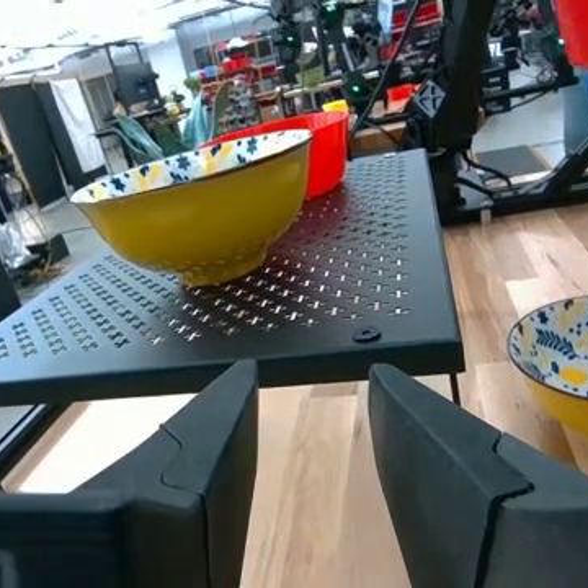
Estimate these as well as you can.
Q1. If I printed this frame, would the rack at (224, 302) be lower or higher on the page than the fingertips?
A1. higher

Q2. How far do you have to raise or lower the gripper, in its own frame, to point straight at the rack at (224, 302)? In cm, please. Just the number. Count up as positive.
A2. -2.7

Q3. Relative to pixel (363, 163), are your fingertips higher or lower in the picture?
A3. lower

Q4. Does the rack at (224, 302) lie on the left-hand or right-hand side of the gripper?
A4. left

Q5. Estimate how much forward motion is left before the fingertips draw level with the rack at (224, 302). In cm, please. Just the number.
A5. 12.7

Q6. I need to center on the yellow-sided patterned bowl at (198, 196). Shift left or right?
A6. left

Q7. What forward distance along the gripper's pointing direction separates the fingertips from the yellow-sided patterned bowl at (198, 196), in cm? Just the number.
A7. 12.7

